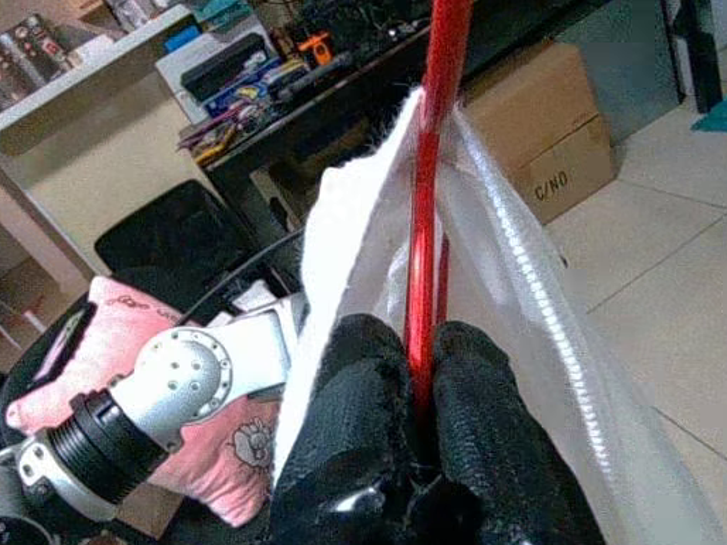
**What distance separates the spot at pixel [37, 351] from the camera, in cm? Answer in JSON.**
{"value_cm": 83.3}

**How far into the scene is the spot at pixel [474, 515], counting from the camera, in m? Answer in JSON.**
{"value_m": 0.060}

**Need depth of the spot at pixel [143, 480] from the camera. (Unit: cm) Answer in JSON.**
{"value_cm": 34.3}

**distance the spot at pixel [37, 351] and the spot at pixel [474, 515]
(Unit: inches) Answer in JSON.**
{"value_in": 36.3}

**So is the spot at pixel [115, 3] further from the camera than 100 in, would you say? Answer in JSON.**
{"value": false}

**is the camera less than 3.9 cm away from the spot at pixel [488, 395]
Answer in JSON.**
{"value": false}

